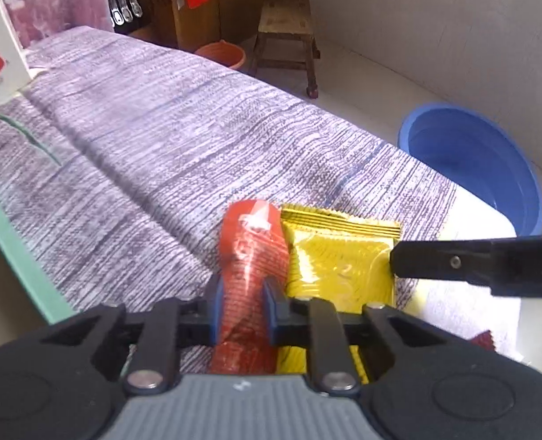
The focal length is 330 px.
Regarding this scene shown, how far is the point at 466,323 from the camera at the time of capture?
0.183 meters

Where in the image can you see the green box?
(1,230)

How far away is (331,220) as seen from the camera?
17.7 cm

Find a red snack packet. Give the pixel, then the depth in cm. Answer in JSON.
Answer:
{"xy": [248, 266], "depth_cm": 14.8}

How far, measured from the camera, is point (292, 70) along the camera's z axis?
1042mm

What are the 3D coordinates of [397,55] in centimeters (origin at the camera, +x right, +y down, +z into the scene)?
(46.8, -58.3, 102.8)

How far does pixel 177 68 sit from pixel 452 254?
0.306 m

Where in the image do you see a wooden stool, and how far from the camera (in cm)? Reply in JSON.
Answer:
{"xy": [286, 30], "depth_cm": 80.5}

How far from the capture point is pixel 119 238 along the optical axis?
19.1cm

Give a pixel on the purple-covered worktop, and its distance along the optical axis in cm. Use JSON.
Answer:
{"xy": [158, 150], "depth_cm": 23.1}

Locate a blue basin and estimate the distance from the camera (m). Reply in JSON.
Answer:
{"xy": [473, 167], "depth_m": 0.807}

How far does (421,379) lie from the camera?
6.0 cm

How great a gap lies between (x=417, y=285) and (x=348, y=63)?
1.118m

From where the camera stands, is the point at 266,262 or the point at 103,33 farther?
the point at 103,33

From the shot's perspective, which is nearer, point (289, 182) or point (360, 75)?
point (289, 182)

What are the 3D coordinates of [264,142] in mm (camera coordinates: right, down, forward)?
(-5, -60, 252)

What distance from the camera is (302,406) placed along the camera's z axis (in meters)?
0.056

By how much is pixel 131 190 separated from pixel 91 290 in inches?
2.88

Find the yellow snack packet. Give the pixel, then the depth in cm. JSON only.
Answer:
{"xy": [340, 261], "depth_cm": 15.8}

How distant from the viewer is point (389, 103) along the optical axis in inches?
39.76

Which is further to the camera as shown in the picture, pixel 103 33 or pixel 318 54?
pixel 318 54

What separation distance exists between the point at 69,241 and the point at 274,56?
1.063 m

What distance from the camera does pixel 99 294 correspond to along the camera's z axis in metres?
0.176
